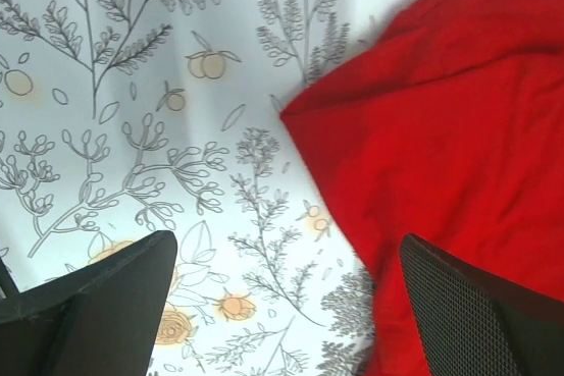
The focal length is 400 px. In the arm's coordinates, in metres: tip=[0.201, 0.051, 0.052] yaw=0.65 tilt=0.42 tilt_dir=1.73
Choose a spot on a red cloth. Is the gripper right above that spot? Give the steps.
Red cloth: at (469, 135)
Where the gripper would land: (267, 193)
Offset right in the picture ~ 0.087 m
Offset up in the picture ~ 0.027 m
Picture right, in the arm's axes = (cos(yaw), sin(yaw)) = (cos(0.65), sin(0.65)) = (0.796, 0.605)
Picture up, in the arm's axes = (-sin(yaw), cos(yaw)) = (-0.605, 0.796)
Move = offset right * picture right + offset up * picture up = 0.087 * (0.796, 0.605) + 0.027 * (-0.605, 0.796) = (0.053, 0.074) m
Target = tip + move = (0.201, 0.051) + (0.053, 0.074) = (0.254, 0.125) m
Length of the move = sqrt(0.053**2 + 0.074**2) = 0.091 m
Lined up (within 0.02 m)? 0.091 >= 0.02, so no
